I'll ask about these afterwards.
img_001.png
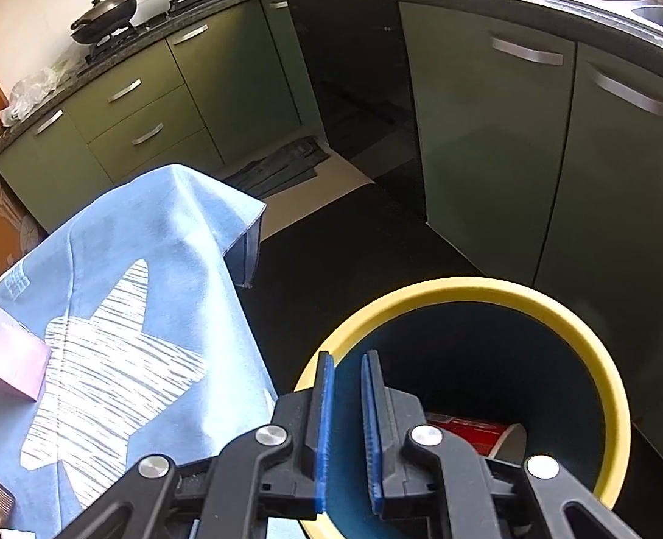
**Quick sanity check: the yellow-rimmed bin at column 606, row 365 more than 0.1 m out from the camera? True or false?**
true

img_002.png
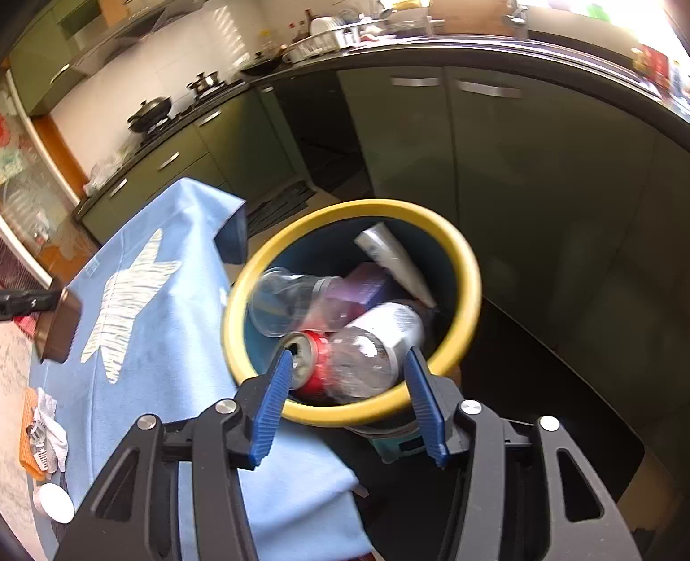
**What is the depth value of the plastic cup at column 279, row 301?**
0.271 m

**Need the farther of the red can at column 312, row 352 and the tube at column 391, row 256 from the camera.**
the tube

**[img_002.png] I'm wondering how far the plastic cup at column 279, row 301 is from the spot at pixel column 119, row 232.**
0.390 m

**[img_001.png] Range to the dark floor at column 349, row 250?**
1.212 m

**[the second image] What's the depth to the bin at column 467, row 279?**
0.199 m

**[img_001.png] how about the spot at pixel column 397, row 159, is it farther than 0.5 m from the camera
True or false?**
true

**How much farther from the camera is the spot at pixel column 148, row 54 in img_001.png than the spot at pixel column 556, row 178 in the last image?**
0.783 m

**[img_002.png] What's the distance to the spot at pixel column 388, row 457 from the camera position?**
0.612 m

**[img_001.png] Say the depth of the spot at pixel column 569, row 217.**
0.554 m

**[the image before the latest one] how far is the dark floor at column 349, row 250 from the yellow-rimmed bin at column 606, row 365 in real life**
1.028 m

